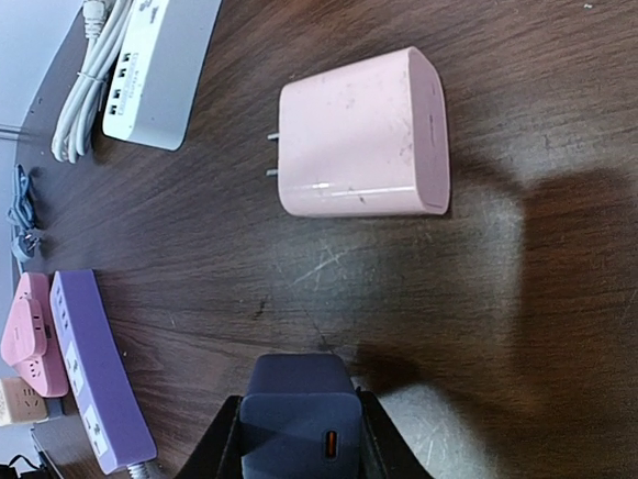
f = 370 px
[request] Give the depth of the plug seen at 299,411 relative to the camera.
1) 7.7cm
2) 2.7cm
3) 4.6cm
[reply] 1
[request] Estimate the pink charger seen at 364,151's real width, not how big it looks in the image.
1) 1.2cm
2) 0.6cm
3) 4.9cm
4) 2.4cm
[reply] 3
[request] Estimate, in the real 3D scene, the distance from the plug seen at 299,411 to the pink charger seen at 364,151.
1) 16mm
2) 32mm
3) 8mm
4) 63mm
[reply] 4
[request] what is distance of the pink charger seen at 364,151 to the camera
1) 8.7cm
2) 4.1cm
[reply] 1
